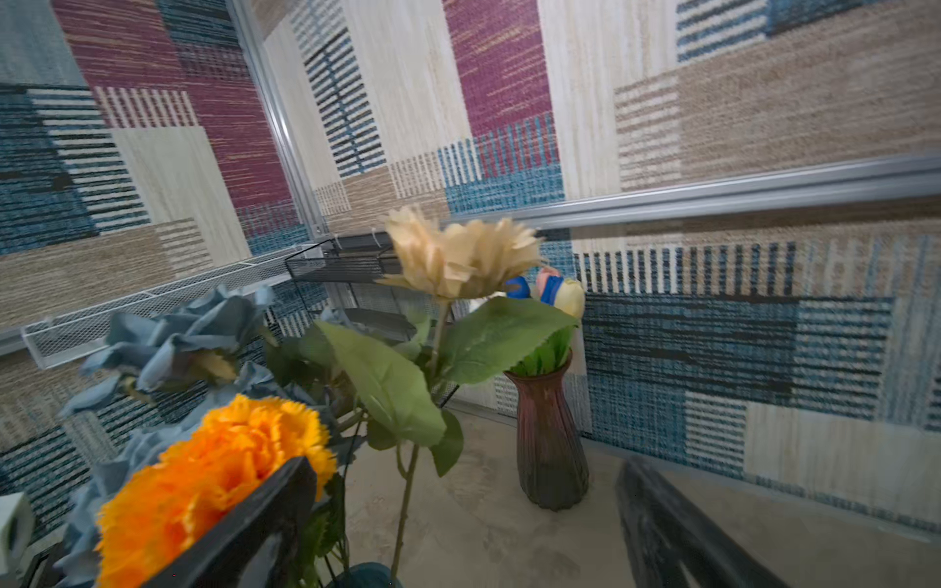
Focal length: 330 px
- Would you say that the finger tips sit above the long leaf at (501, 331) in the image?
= no
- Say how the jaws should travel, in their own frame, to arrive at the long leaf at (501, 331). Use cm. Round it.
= right by 2, then down by 2, then forward by 11
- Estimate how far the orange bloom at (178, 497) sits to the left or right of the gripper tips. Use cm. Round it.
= left by 9
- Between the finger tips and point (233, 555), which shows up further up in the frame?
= the finger tips
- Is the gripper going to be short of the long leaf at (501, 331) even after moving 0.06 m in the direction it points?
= yes
